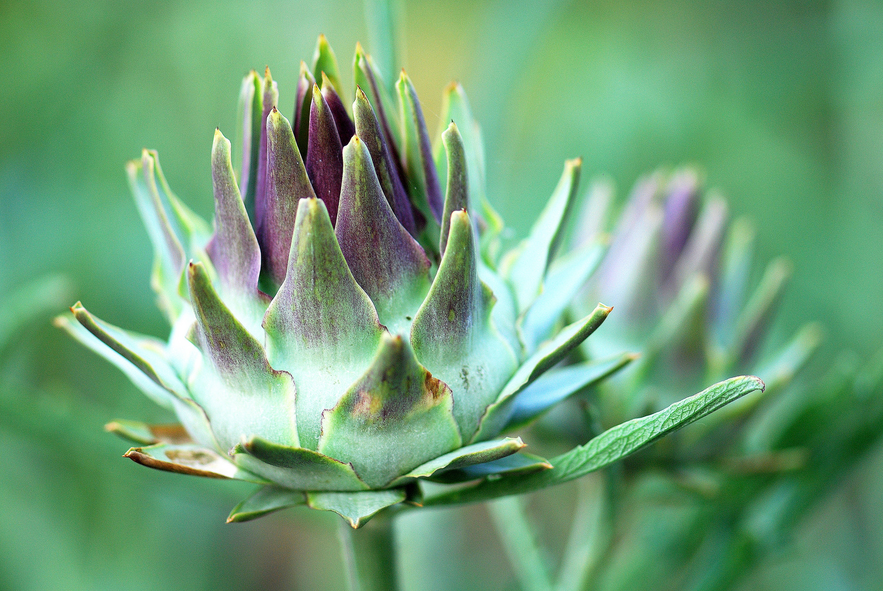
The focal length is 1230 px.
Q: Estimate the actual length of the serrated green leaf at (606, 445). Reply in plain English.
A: Looks like 6.3 cm.
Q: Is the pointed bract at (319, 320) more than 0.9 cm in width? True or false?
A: True.
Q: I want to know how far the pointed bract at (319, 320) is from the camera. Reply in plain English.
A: Estimated at 21.9 cm.
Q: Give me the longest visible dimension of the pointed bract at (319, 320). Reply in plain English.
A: About 4.4 cm.
